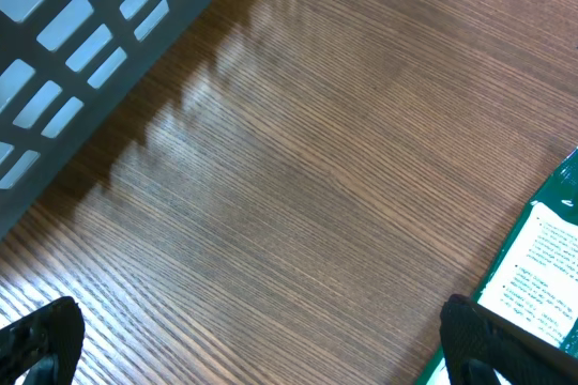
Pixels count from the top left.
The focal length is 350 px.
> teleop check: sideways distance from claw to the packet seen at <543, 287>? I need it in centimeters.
right 16.5 cm
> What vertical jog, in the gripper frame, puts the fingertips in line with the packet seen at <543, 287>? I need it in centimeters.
down 6.7 cm
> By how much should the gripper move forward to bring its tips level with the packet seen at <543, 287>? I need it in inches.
3.4 in
